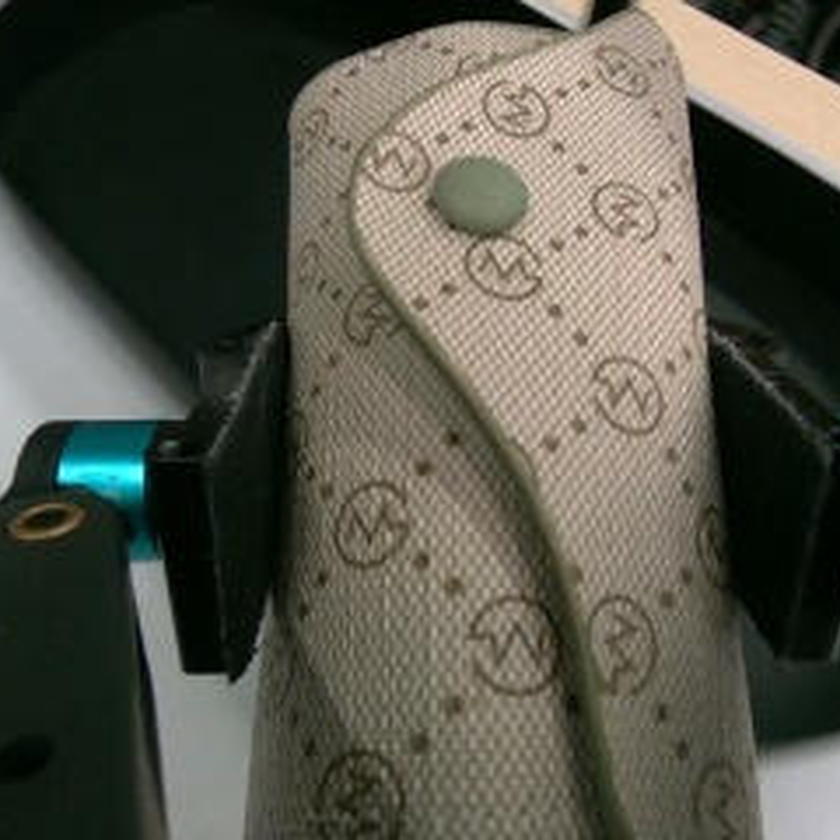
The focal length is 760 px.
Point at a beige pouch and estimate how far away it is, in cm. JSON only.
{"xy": [502, 694], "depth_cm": 7.5}
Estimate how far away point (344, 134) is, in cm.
10.4
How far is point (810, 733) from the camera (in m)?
0.14
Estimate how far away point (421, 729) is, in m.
0.07
